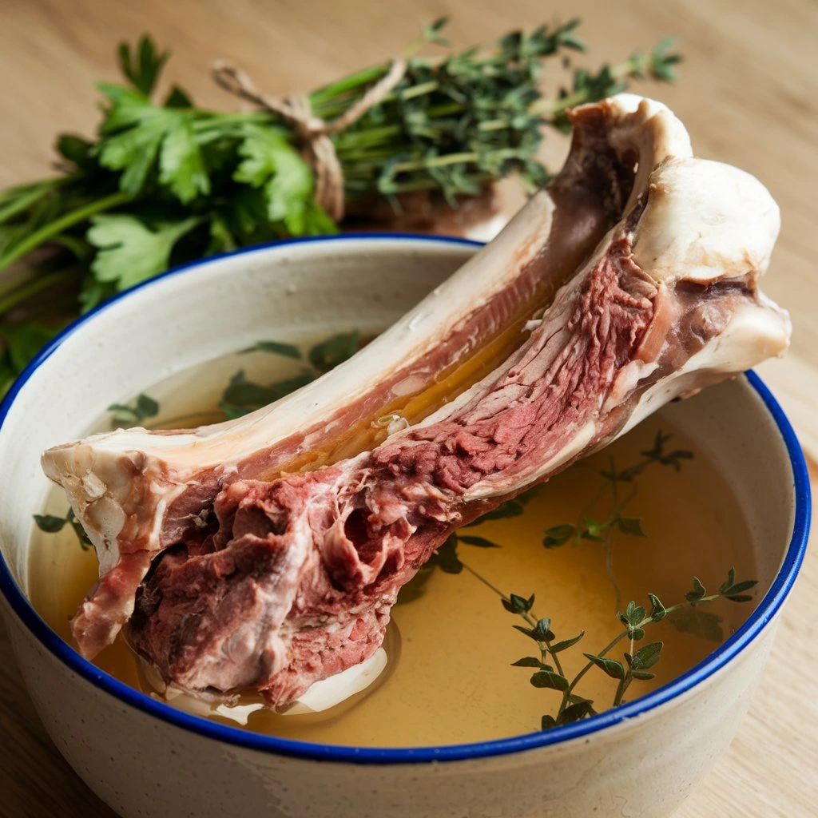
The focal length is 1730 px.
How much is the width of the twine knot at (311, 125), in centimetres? It measures about 4.1 centimetres.
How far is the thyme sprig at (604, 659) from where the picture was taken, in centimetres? Depth: 39.2 centimetres.
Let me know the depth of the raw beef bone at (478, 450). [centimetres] Looks like 38.1 centimetres.
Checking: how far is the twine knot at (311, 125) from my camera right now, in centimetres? 56.9 centimetres from the camera.
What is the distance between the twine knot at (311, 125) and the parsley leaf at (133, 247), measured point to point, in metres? Estimated: 0.074 metres.
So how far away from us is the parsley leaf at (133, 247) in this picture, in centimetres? I'd estimate 54.3 centimetres.
